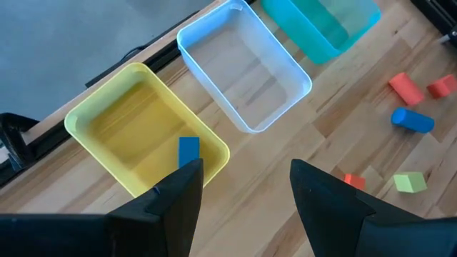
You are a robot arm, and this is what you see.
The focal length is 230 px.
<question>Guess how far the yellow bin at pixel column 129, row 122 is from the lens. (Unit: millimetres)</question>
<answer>352</answer>
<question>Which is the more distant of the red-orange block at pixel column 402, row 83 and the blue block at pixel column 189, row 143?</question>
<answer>red-orange block</answer>
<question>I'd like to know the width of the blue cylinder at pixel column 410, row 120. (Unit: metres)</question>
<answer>0.031</answer>
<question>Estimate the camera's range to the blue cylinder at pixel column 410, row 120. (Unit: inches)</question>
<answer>16.1</answer>
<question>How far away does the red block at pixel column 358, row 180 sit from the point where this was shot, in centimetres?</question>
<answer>38.4</answer>
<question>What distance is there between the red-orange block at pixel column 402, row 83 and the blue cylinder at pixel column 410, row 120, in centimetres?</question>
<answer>7.2</answer>
